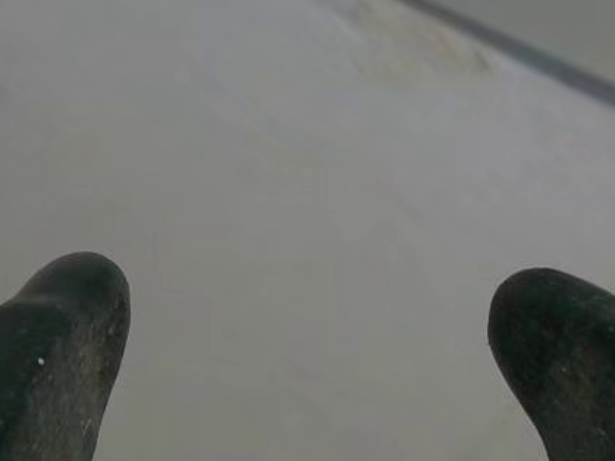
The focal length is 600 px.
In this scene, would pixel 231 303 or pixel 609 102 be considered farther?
pixel 231 303

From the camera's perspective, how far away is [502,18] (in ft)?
1.093

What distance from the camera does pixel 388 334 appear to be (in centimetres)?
47.0

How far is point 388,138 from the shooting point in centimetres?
37.9

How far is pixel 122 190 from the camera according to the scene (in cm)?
41.6

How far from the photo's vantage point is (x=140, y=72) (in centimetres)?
36.7

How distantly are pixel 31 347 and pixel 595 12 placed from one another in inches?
13.54

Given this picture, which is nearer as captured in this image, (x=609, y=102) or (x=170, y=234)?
(x=609, y=102)

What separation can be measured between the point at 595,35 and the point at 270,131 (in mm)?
190

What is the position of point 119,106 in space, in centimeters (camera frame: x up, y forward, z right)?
(7.9, 38.1, -12.0)

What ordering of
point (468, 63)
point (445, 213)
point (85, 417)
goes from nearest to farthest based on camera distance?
1. point (85, 417)
2. point (468, 63)
3. point (445, 213)

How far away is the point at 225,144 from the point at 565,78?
0.206 m

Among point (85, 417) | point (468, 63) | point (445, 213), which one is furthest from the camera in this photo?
point (445, 213)

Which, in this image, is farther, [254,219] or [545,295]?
[254,219]

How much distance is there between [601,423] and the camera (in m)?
0.076

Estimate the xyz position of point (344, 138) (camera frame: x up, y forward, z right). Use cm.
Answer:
(5.8, 38.2, 2.3)

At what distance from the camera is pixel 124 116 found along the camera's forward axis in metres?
0.384

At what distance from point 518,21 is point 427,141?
84 mm

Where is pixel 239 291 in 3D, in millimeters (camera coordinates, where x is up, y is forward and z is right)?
(-47, 459, -52)

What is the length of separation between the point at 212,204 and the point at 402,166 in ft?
0.433

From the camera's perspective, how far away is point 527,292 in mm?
96

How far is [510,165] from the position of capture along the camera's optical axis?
0.384 metres

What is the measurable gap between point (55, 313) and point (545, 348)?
0.223 ft
